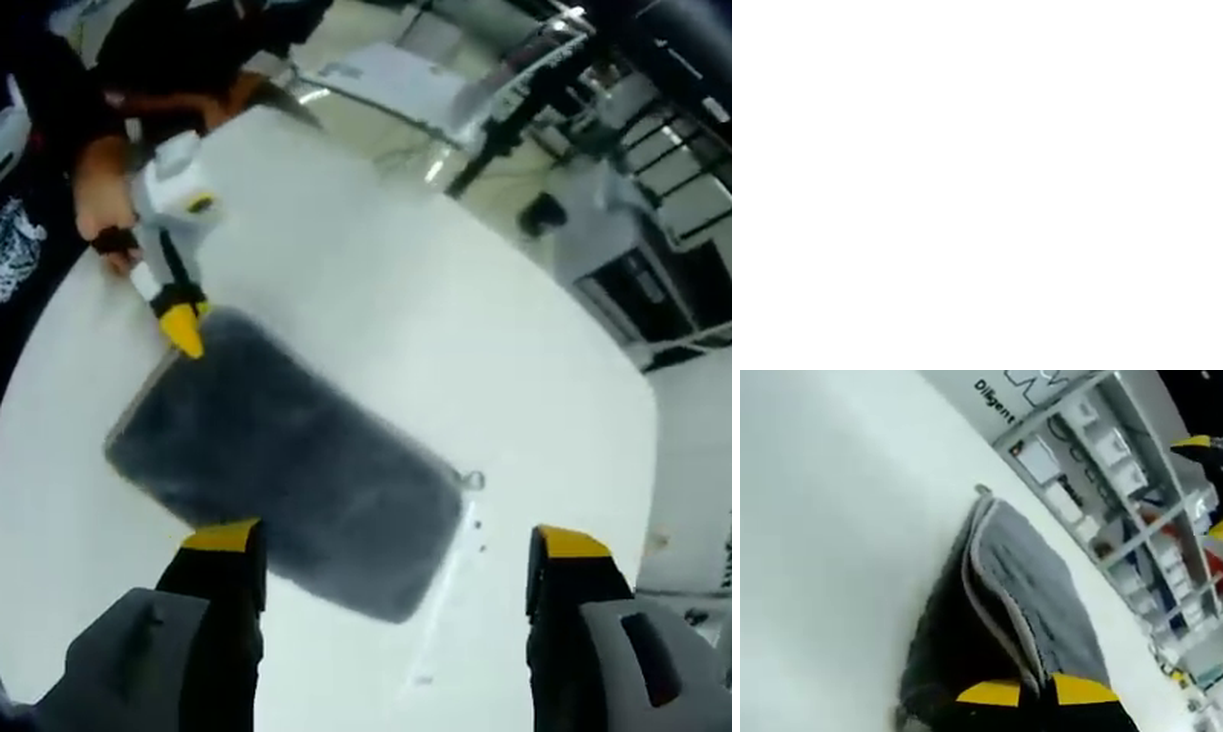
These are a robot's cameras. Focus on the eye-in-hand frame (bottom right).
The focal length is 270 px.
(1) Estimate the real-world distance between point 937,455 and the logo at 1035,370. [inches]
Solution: around 96.4 inches
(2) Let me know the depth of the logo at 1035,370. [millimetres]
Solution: around 2153 millimetres
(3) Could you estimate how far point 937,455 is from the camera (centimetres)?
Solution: around 36.0 centimetres
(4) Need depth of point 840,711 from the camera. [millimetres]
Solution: around 75 millimetres
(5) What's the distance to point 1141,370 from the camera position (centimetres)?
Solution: around 204.7 centimetres
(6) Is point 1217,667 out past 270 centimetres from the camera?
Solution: no
